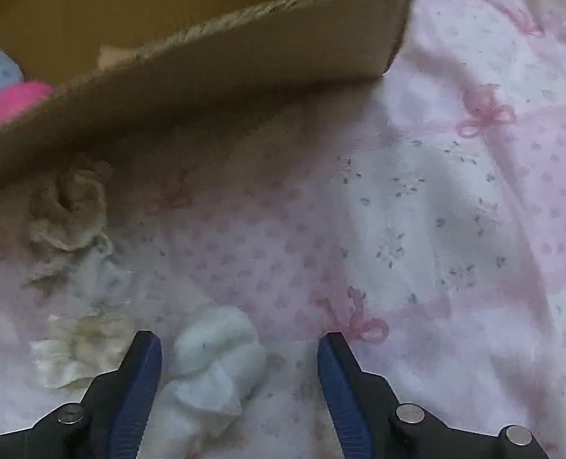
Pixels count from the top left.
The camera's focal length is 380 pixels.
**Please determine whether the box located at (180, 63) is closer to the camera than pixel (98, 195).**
yes

